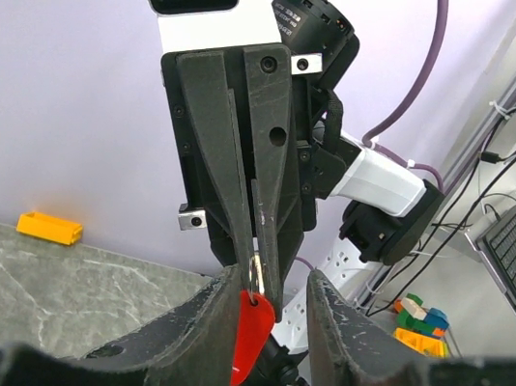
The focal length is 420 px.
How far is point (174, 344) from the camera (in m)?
0.08
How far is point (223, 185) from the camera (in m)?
0.18
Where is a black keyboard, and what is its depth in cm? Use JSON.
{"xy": [514, 248], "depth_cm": 77.9}
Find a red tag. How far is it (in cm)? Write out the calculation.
Location: (258, 319)
Edges: (250, 370), (259, 294)
Span in pixels = √((259 − 250)² + (370 − 294)²) = 77 px
Actual span ≈ 3.2 cm
Depth = focal length × actual span ÷ span in pixels = 420 × 3.2 ÷ 77 = 17.5 cm
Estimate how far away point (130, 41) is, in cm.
66.6
